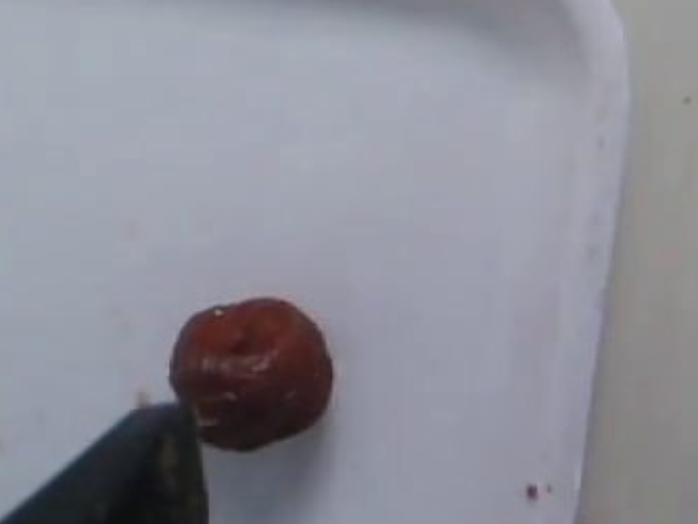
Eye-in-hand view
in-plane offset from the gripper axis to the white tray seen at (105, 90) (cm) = left by 5.8; up by 2.8
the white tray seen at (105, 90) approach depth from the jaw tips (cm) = 6.6
